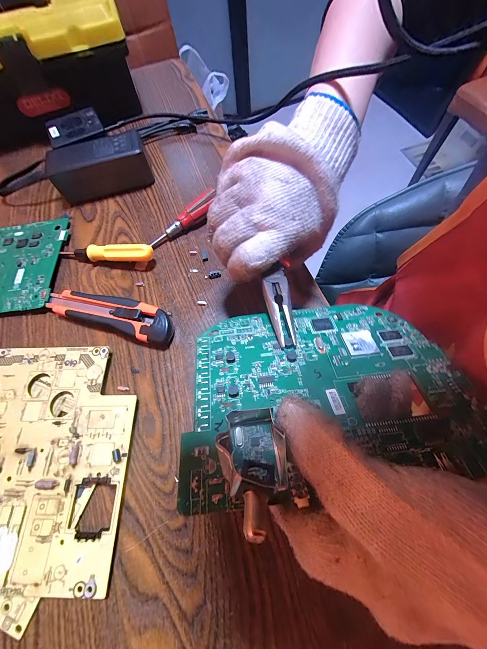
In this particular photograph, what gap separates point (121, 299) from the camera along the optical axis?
28.7cm

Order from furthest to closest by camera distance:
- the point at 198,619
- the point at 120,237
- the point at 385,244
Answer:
the point at 385,244 > the point at 120,237 > the point at 198,619

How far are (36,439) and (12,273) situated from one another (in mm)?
211

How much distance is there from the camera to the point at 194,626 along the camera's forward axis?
185 mm

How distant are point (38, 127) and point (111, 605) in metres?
0.643

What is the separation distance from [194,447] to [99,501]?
15.6 cm

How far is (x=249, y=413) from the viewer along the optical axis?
0.145m

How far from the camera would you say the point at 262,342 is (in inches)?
7.02

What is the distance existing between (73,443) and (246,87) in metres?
2.021

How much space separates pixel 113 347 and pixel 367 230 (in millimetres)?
549

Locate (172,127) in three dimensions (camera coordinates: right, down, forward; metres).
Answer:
(-0.114, -0.316, 0.419)

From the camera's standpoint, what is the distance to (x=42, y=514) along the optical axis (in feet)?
0.695

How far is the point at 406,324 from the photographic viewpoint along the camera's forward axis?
182 millimetres

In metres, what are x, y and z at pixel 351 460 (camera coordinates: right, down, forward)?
(0.043, 0.054, 0.103)

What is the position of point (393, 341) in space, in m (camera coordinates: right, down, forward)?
(0.099, 0.012, 0.173)

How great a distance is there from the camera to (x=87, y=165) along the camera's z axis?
1.111 ft

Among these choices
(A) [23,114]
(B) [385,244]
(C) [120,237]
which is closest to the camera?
(C) [120,237]

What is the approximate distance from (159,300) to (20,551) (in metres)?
0.238

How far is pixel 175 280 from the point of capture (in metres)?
0.313

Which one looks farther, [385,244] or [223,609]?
[385,244]

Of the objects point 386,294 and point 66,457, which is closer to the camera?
point 66,457

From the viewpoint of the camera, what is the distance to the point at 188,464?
0.128m
